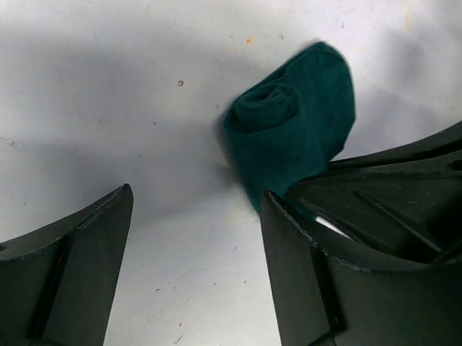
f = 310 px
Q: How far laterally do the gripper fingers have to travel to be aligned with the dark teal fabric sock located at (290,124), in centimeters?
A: 4.7 cm right
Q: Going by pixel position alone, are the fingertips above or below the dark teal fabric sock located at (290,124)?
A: below
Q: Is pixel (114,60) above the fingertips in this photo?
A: yes
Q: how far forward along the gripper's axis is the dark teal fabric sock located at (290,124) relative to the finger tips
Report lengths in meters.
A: 0.032 m
